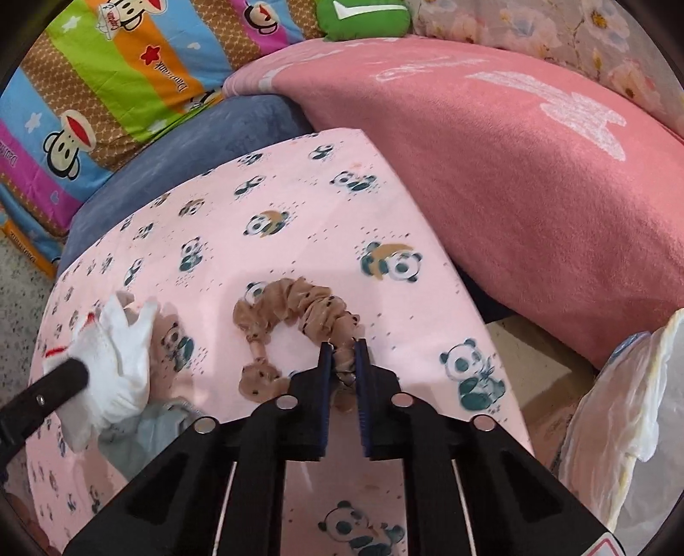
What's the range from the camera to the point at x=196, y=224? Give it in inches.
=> Approximately 8.5 in.
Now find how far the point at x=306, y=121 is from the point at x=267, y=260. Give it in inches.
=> About 20.1 in apart.
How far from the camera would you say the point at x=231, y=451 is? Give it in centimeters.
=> The camera is 6.2 cm from the point at x=231, y=451.
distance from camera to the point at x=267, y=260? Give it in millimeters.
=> Estimated at 170 mm.
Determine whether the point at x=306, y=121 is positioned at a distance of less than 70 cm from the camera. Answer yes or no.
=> yes
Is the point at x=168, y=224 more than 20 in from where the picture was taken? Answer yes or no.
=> no
